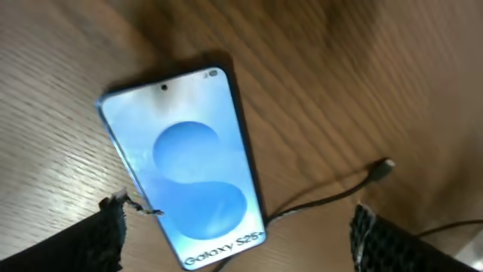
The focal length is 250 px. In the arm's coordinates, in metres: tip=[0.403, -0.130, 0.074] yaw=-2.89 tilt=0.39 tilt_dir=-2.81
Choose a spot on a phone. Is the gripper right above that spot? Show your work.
Phone: at (189, 166)
Spot straight below the gripper: (198, 143)
Error right in the image ~ -0.007 m
Error up in the image ~ -0.016 m
Image right, in the arm's axes = (cos(yaw), sin(yaw)) = (cos(-2.89), sin(-2.89)) = (-0.969, -0.249)
Image up, in the arm's axes = (-sin(yaw), cos(yaw)) = (0.249, -0.969)
Move = error right * image right + error up * image up = -0.007 * (-0.969, -0.249) + (-0.016) * (0.249, -0.969) = (0.003, 0.017) m
New position = tip + move = (0.403, -0.130) + (0.003, 0.017) = (0.406, -0.113) m
Length of the move = sqrt(0.003**2 + 0.017**2) = 0.017 m
Lined up (within 0.02 m)? 0.017 < 0.02, so yes
